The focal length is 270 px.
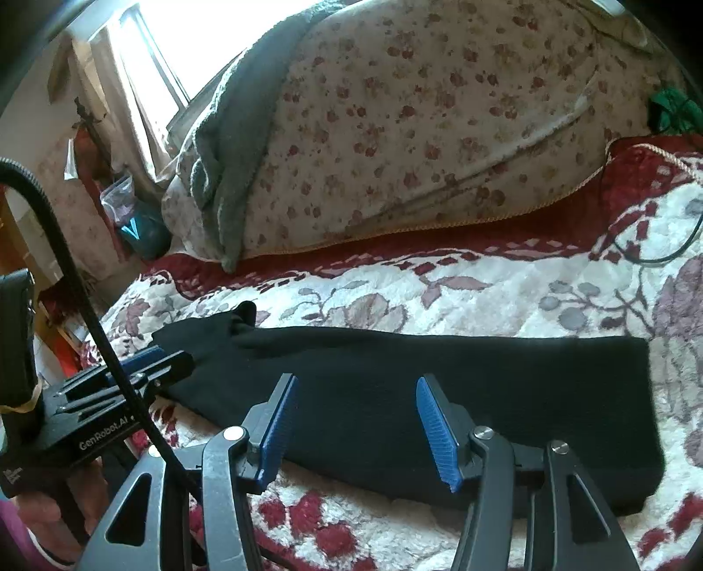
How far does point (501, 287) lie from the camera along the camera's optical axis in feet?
0.767

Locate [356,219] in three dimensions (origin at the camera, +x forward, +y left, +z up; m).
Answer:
(0.466, -0.005, 0.166)

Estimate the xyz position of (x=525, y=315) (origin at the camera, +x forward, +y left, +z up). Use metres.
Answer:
(0.198, -0.146, -0.003)

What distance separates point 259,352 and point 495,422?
0.723ft

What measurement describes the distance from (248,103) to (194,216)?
418 mm

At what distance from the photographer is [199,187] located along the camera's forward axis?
60.4cm

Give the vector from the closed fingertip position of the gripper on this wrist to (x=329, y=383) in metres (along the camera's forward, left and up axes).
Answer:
(0.064, 0.019, -0.016)

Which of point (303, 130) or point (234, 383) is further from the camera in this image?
point (303, 130)

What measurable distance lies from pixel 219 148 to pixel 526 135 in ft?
2.248

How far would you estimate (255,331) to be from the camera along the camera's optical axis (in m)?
0.286

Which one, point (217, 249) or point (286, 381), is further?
point (217, 249)

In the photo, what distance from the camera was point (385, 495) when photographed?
139mm

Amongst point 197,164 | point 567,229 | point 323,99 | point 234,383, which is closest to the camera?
point 234,383

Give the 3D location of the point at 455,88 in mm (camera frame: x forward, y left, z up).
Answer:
(326, -177, 387)

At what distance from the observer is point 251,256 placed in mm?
634

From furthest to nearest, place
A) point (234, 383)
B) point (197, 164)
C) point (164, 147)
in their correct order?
point (164, 147) > point (197, 164) > point (234, 383)

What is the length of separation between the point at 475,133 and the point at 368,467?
0.458 meters

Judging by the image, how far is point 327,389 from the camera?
19.0 centimetres

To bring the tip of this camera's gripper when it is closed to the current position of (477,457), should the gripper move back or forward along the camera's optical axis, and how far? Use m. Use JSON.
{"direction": "back", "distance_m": 0.063}

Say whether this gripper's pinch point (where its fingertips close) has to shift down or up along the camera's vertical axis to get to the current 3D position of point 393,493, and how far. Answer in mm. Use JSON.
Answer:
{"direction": "down", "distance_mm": 61}

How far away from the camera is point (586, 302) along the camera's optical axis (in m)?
0.176

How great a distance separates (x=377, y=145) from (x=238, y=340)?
1.290 ft

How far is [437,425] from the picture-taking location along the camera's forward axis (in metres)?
0.085

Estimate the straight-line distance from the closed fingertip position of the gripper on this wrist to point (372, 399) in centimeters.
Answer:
4.7

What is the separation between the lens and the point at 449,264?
301mm

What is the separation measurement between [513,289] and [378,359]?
0.487 feet

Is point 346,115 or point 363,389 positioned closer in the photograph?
point 363,389
